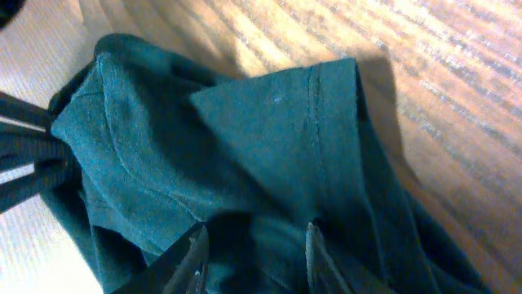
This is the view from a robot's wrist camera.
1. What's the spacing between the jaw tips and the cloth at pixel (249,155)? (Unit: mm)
32
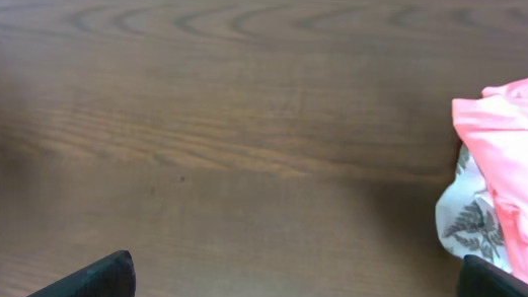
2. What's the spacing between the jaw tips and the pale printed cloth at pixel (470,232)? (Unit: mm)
289
